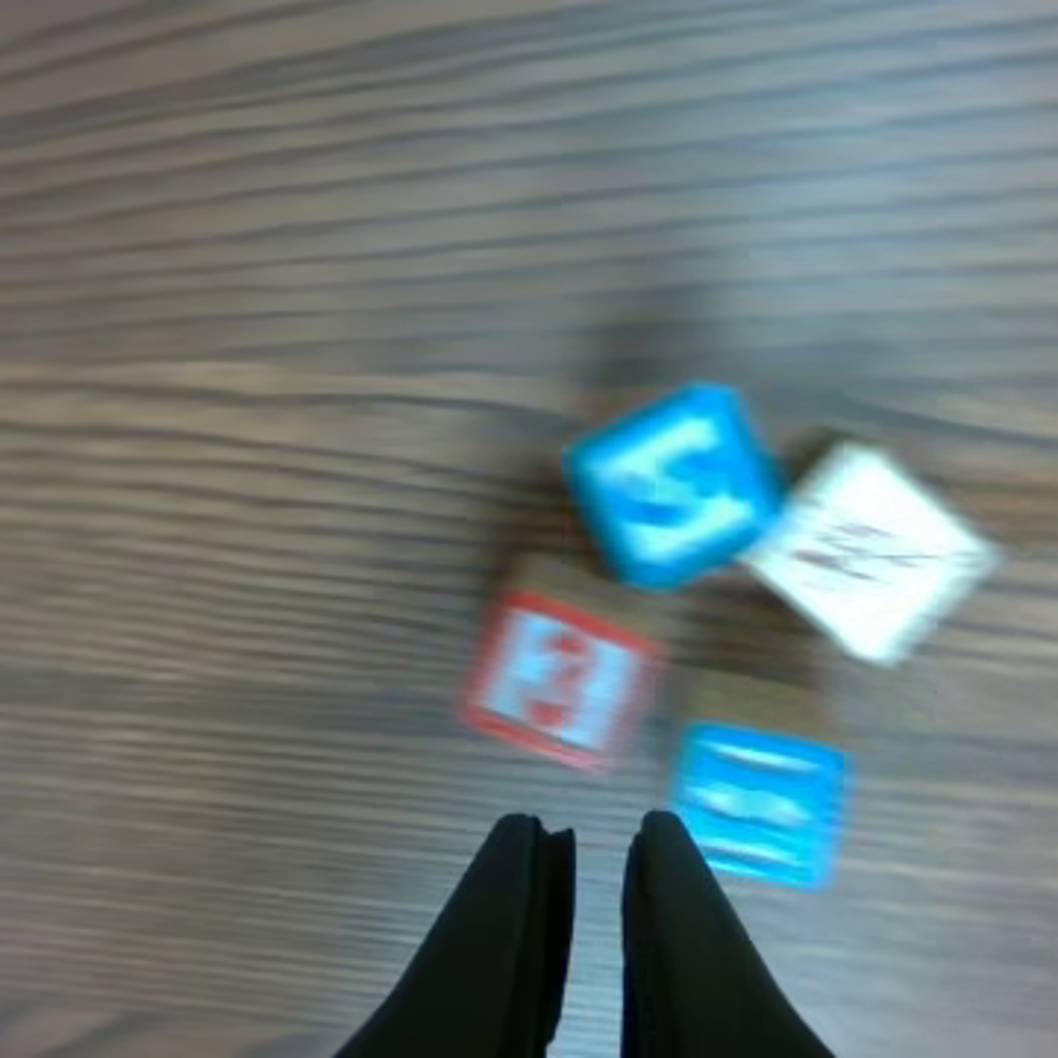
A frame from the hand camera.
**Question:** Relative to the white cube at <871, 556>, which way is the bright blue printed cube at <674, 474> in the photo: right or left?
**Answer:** left

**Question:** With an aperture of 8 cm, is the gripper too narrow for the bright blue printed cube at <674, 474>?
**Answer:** no

